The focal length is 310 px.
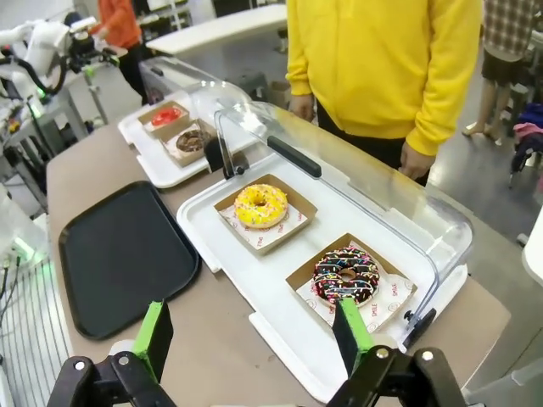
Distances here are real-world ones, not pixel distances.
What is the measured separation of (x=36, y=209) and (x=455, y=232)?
8.349 feet

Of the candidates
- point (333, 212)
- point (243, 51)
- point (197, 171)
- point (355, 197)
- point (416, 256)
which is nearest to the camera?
point (355, 197)

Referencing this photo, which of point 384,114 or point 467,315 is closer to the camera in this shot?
point 467,315

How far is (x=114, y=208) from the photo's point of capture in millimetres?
646

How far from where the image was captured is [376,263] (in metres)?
0.424

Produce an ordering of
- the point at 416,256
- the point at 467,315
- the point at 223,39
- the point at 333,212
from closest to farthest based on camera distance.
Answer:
the point at 467,315 → the point at 416,256 → the point at 333,212 → the point at 223,39

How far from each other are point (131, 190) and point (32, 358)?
51.4 centimetres

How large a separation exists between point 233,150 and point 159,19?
3.767 metres

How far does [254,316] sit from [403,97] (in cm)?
49.7

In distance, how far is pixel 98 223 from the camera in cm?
61.9

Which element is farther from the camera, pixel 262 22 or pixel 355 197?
pixel 262 22

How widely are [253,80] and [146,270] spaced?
203.6 cm

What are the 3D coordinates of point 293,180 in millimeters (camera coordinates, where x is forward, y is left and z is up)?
(615, -44, 59)

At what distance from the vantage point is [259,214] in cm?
51.8

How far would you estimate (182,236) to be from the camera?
54.7cm

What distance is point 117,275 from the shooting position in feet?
1.676

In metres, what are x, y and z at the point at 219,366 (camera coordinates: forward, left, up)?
(0.379, 0.072, -0.215)

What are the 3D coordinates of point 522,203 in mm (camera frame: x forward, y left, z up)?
(1290, -1376, 32)

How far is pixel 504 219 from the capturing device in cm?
125.1

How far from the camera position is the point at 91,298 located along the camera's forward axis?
1.585 feet

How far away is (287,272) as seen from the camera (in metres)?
0.468

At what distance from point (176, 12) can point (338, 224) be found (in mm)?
4079
